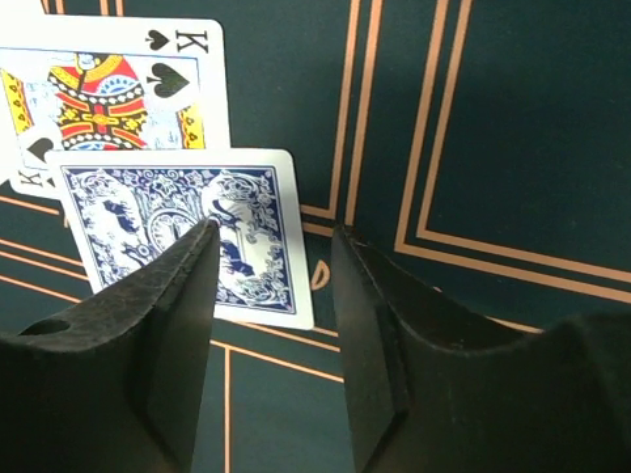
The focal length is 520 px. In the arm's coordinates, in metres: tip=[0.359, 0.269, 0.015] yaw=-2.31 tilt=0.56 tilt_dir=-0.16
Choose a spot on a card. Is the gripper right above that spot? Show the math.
Card: pixel (92, 83)
Where the gripper would land: (282, 224)
Error right in the image: about -0.061 m
Error up in the image: about 0.038 m
Image right, in the arm's axes = (cos(yaw), sin(yaw)) = (cos(-2.31), sin(-2.31)) = (-0.674, -0.739)
Image up, in the arm's axes = (-sin(yaw), cos(yaw)) = (0.739, -0.674)
Move = error right * image right + error up * image up = -0.061 * (-0.674, -0.739) + 0.038 * (0.739, -0.674) = (0.069, 0.019) m
Goal = tip + move = (0.359, 0.269) + (0.069, 0.019) = (0.428, 0.288) m
Length of the move = sqrt(0.069^2 + 0.019^2) = 0.072 m
Lined up (within 0.02 m)? 0.072 >= 0.02, so no
